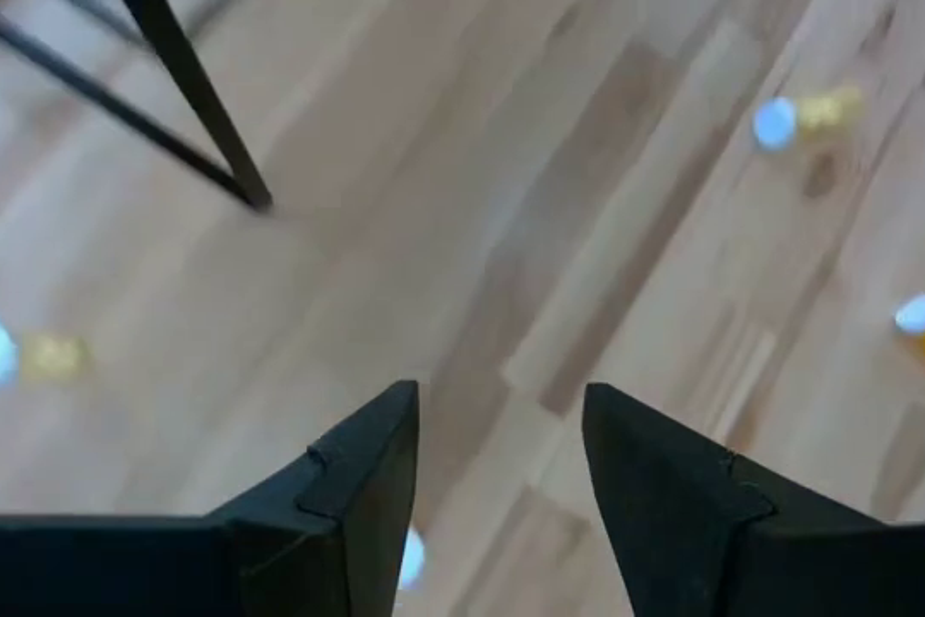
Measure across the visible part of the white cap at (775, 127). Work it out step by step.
Physical size ≈ 3.0 cm
Opposite edges: (775, 98), (775, 149)
Size in the image = 149 - 98 = 51 px
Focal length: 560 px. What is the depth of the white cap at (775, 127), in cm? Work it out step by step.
Depth = focal length × physical size / size in the image = 560 × 3.0 / 51 = 32.9 cm
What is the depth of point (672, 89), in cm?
34.3
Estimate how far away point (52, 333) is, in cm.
27.3
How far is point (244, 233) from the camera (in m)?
0.293
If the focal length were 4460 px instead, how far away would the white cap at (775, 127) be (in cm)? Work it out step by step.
Depth = focal length × physical size / size in the image = 4460 × 3.0 / 51 = 262.4 cm
